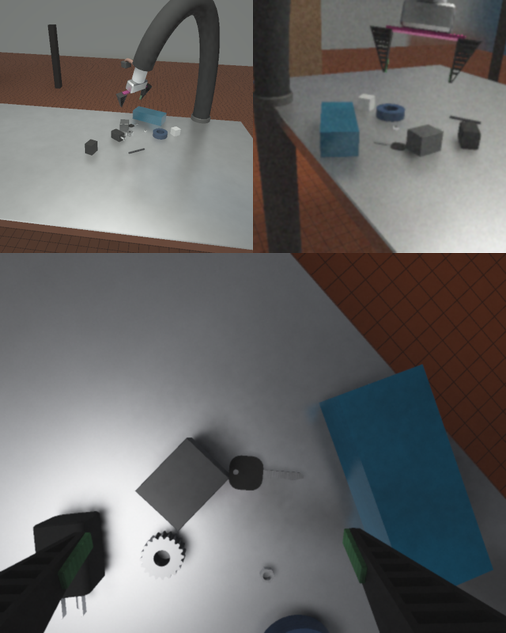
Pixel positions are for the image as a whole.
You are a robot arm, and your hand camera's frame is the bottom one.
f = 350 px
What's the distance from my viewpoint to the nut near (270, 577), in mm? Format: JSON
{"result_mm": 256}
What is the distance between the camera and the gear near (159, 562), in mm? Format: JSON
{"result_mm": 242}
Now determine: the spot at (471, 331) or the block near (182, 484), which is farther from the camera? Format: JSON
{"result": "spot at (471, 331)"}
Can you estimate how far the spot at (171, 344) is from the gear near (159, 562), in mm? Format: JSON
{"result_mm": 155}
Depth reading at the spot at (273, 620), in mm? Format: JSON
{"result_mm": 259}
